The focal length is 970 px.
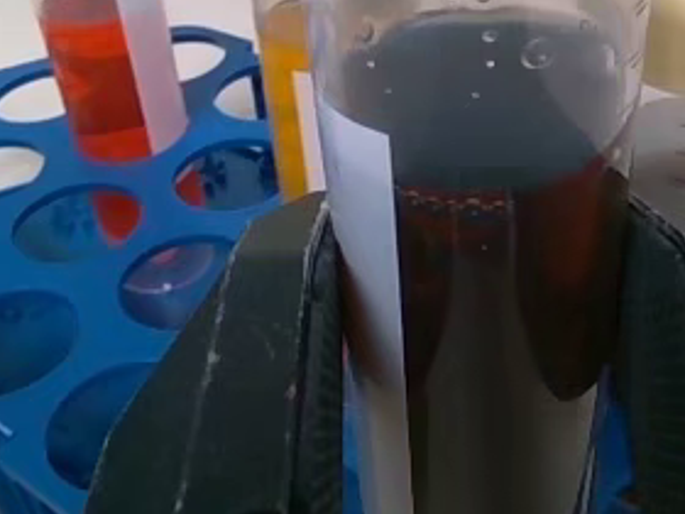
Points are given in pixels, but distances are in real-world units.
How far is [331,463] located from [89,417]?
10.6cm

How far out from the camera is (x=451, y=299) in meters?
0.080

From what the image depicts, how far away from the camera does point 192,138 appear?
23.4cm

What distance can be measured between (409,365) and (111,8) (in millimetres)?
150

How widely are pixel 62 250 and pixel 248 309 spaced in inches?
5.73

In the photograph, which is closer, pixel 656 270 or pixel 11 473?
pixel 656 270

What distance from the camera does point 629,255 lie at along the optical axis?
85 mm

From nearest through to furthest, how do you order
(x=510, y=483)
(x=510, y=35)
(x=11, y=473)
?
(x=510, y=35) < (x=510, y=483) < (x=11, y=473)

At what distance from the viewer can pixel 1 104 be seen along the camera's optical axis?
0.892ft

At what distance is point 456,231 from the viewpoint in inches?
2.99

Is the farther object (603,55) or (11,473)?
(11,473)

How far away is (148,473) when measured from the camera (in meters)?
0.063

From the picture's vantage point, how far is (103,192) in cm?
22.3

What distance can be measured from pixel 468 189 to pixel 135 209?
15.5 cm

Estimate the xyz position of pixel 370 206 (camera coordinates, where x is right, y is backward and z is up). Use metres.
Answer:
(0.002, -0.079, 0.004)

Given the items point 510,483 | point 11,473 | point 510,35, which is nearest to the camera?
point 510,35

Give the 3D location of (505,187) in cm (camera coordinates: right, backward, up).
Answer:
(1.2, -7.4, 0.5)

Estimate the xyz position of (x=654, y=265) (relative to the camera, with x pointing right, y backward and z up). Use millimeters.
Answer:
(26, -80, -1)

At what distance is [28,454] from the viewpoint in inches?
6.29

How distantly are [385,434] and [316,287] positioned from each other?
0.021 m

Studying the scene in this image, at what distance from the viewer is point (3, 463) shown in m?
0.160
